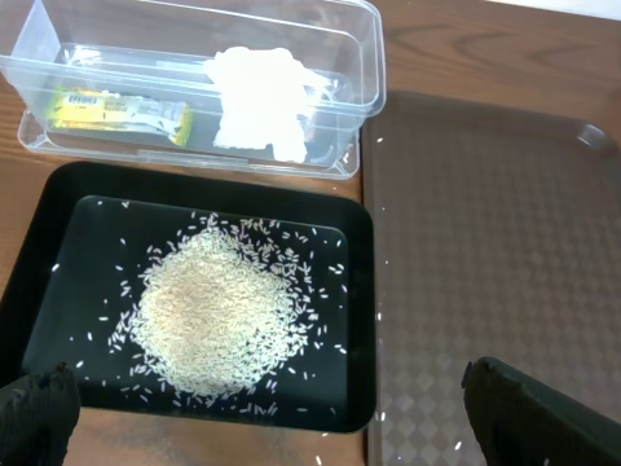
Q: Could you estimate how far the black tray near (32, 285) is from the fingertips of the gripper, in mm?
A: 294mm
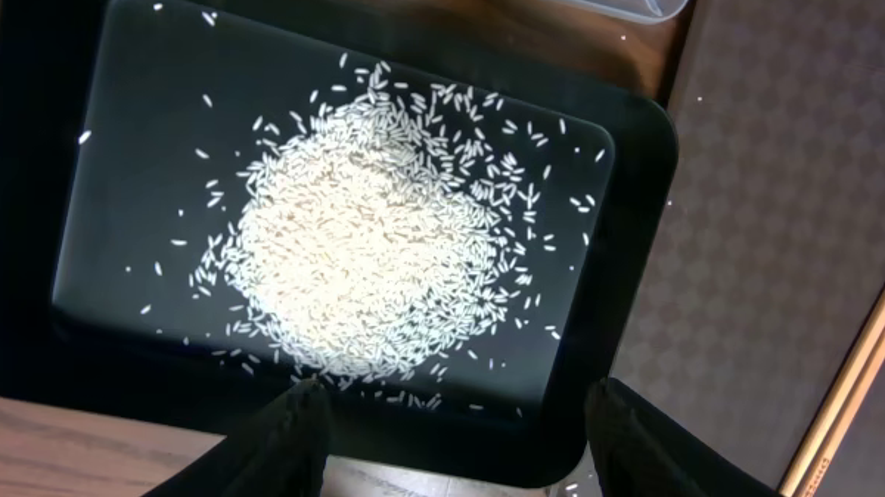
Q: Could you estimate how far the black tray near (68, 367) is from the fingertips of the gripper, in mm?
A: 210mm
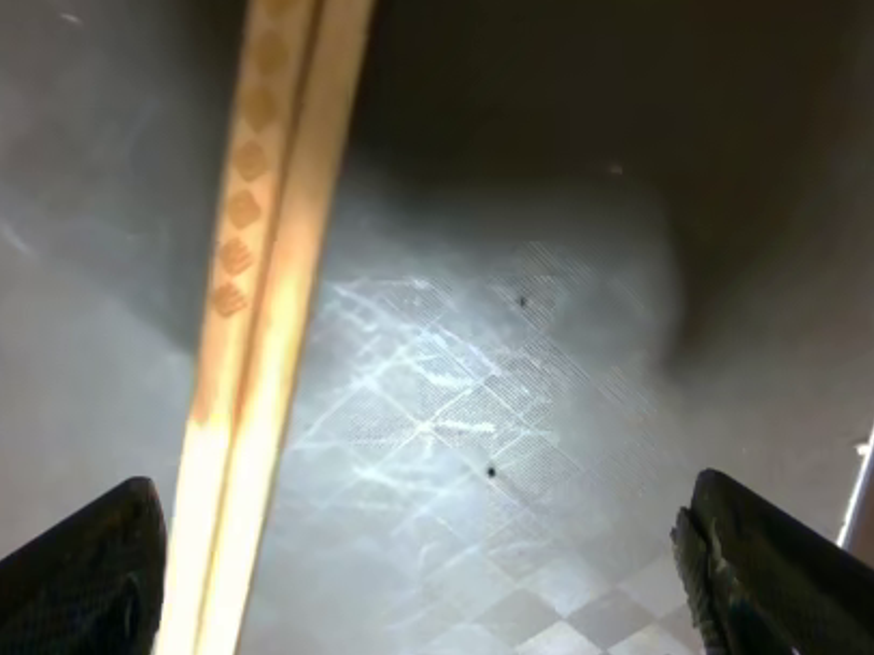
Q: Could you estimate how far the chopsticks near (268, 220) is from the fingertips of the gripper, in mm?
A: 49mm
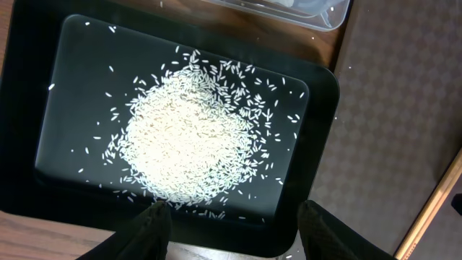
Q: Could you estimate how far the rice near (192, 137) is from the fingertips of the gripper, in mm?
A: 150mm
